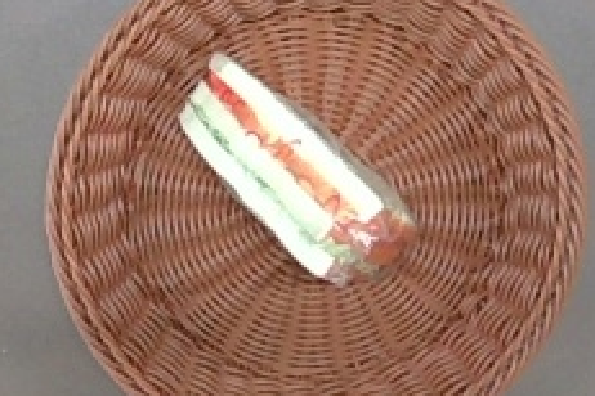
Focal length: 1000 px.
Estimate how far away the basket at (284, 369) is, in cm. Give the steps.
Actual size ~ 29.2 cm
Opposite edges: (126, 390), (506, 10)
Apparent size = sqrt((506 - 126)**2 + (390 - 10)**2) = 537 px
Distance = focal length * actual size / apparent size = 1000 * 29.2 / 537 = 54.4 cm
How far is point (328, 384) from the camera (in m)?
0.599
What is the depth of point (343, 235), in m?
0.471
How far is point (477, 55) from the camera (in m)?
0.546
